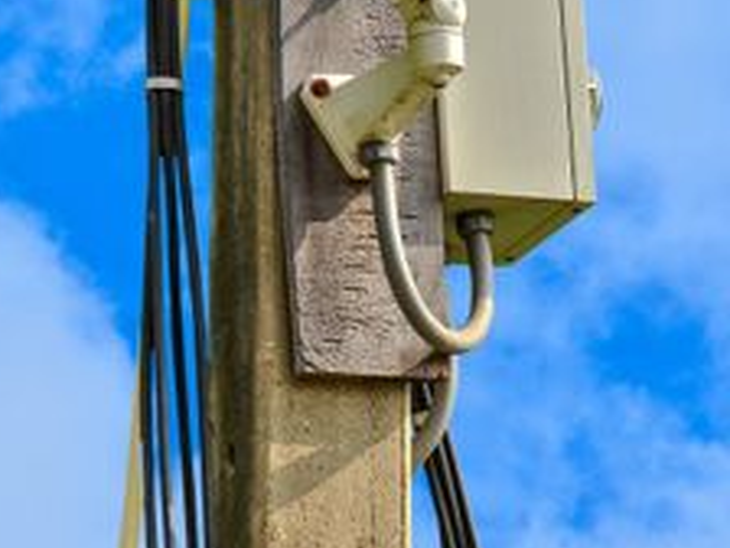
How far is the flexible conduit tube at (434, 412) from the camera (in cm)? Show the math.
Edge pixels: (446, 357), (423, 464)
True size ≈ 13.7 cm
Apparent size = √((446 - 423)² + (464 - 357)²) = 109 px
Focal length ≈ 5700 px
Distance = focal length × true size / apparent size = 5700 × 13.7 / 109 = 716.4 cm
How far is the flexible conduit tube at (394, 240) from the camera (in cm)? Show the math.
Edge pixels: (398, 147), (434, 352)
True size ≈ 25.1 cm
Apparent size = √((434 - 398)² + (352 - 147)²) = 208 px
Distance = focal length × true size / apparent size = 5700 × 25.1 / 208 = 687.8 cm
